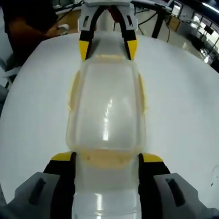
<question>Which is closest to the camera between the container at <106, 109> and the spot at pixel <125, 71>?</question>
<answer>the container at <106, 109></answer>
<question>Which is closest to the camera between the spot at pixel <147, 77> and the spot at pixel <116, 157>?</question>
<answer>the spot at pixel <116, 157></answer>
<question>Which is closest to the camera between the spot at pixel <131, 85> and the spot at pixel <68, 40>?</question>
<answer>the spot at pixel <131, 85></answer>
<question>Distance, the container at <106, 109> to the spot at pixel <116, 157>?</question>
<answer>about 70 mm</answer>
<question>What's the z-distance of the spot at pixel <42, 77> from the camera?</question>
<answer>about 168 mm</answer>
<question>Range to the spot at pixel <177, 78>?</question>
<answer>about 181 mm</answer>
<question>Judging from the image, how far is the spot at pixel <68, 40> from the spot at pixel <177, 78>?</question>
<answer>about 324 mm</answer>
